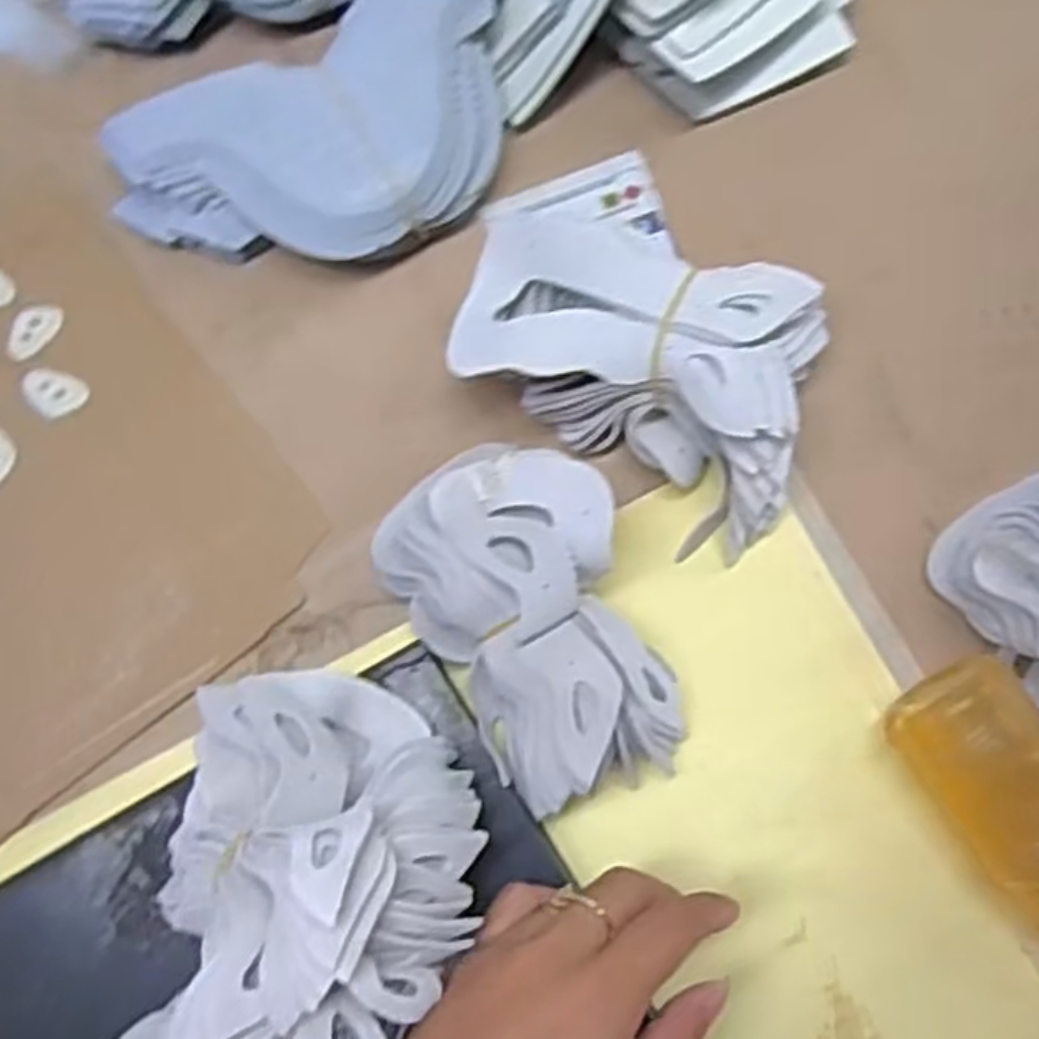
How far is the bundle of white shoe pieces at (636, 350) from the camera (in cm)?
41.4
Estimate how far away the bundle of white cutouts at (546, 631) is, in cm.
39.8
